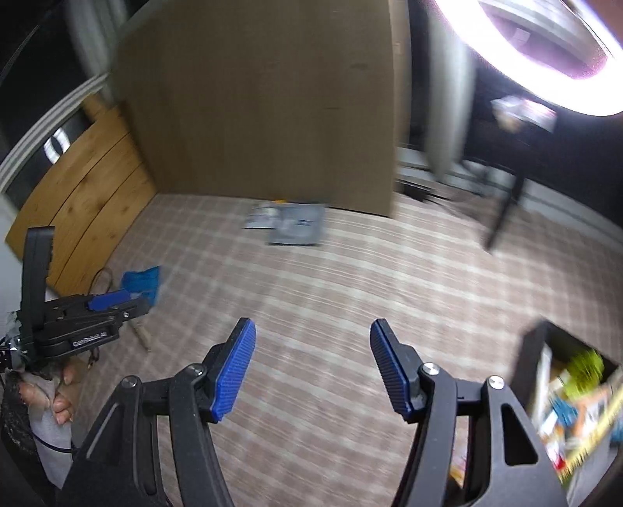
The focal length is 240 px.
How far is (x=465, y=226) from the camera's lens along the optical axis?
28.1 cm

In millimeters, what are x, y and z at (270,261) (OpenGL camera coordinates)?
(-54, -3, -305)

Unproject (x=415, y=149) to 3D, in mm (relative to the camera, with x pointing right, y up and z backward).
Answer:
(175, 187, -351)

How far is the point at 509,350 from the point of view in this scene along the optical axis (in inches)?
7.16

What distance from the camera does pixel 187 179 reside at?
41.4 centimetres

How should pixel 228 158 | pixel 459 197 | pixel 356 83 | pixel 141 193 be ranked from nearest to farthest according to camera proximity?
pixel 356 83 → pixel 459 197 → pixel 228 158 → pixel 141 193

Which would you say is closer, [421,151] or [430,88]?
[430,88]

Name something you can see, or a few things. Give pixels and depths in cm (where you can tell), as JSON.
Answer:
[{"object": "blue packet", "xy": [142, 281], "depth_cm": 32.9}, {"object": "black box", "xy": [537, 351]}, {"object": "ring light", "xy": [545, 47]}, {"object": "grey packets", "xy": [290, 224], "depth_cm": 32.9}]

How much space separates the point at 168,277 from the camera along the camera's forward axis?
0.328m

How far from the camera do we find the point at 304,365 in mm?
225

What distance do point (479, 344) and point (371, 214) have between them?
21.6 centimetres

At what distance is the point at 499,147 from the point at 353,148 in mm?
254

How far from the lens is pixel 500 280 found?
0.751 feet

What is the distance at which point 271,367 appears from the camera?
228 mm

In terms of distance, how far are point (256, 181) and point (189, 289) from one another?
192 millimetres

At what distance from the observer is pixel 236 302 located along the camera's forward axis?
28.0 cm

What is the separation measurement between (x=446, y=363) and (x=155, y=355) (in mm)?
354

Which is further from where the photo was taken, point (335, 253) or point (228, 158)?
point (228, 158)
